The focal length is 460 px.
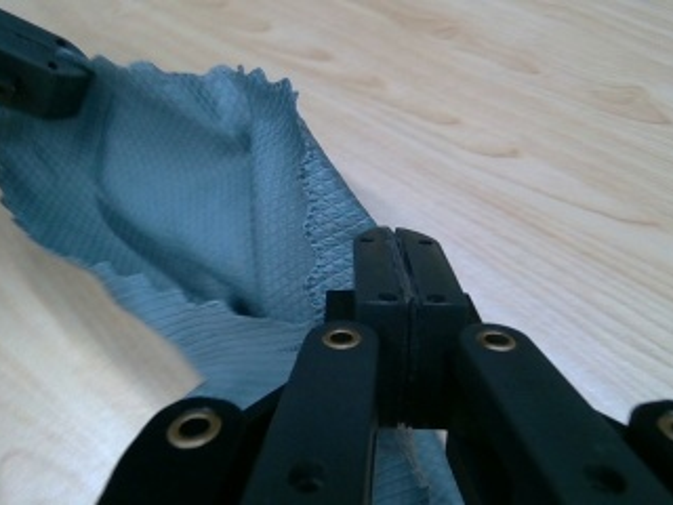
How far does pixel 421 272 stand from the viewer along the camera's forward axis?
0.292 ft

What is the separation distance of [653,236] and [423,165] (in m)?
0.10

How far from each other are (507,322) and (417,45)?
17.1cm

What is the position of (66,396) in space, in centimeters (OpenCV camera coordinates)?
(-9.7, 5.2, 16.7)

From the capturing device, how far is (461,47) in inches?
9.96

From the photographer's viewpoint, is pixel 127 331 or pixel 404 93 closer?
pixel 127 331

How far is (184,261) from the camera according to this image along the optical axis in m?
0.18

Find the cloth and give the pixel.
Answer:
[171,177]

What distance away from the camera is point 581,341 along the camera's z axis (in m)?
0.16

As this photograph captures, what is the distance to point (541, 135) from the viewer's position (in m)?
0.21

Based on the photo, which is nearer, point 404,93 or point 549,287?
point 549,287

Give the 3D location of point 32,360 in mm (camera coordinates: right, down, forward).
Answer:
(-114, 41, 176)

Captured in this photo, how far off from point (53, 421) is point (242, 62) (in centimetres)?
20.0

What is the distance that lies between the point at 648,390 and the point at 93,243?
21.5 cm

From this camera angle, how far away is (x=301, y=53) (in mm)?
261

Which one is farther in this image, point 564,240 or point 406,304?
point 564,240

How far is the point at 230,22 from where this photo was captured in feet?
0.93

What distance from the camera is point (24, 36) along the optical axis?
5.52 inches
